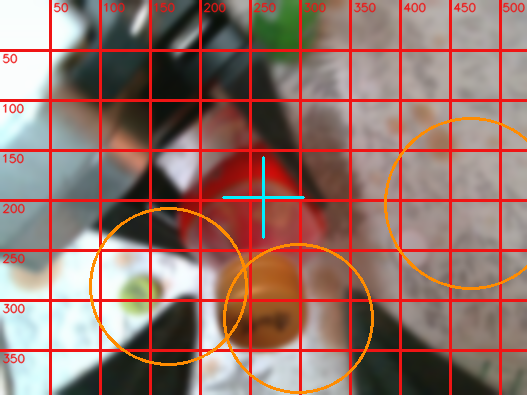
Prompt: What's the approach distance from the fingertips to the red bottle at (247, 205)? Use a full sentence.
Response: Along the tool axis, the red bottle at (247, 205) sits beyond the tool tip by 3.9 centimeters.

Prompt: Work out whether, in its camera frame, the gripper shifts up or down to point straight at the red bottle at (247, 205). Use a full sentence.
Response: In the gripper's camera frame, the direction toward the red bottle at (247, 205) is up.

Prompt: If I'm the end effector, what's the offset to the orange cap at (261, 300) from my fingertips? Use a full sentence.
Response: The displacement from the fingertips to the orange cap at (261, 300) in the end-effector frame is 0.3 centimeters left, 0.2 centimeters up and 0.1 centimeters forward.

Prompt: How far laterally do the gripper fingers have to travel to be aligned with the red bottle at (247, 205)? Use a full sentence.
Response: The lateral move that lines the hand up with the red bottle at (247, 205) is 0.9 centimeters left.

